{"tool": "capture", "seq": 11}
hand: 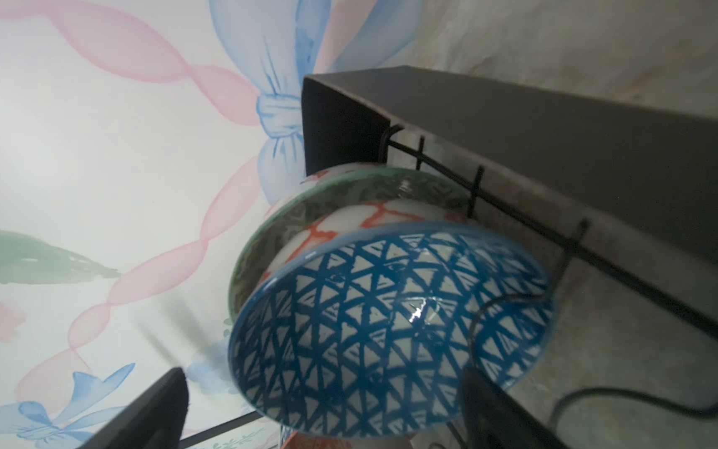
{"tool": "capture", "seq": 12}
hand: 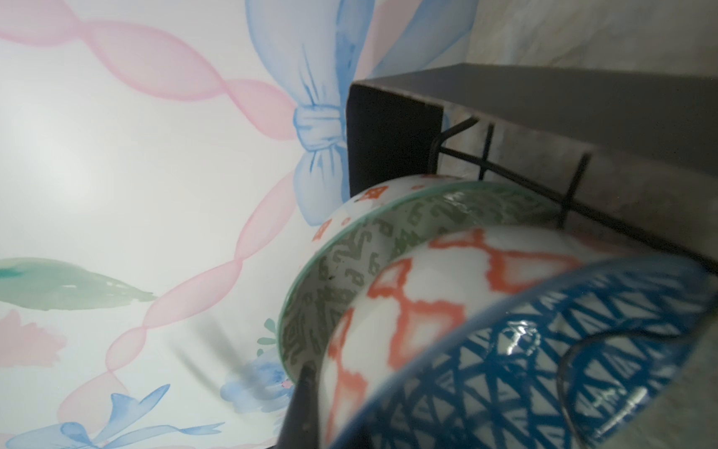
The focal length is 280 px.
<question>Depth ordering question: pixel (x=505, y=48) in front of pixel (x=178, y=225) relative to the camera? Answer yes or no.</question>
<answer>yes</answer>
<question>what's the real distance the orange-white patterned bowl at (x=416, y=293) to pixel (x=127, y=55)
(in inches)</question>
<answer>about 5.8in</answer>
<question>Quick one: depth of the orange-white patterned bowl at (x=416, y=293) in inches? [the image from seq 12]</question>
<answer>about 2.5in</answer>
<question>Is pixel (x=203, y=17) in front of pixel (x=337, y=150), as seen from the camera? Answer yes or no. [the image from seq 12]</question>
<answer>yes</answer>
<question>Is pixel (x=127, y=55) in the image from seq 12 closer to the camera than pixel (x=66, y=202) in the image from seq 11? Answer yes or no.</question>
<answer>yes</answer>
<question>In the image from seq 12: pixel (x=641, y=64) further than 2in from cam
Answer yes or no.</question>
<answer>yes</answer>
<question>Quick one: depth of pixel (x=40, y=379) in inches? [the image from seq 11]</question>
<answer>about 8.6in</answer>
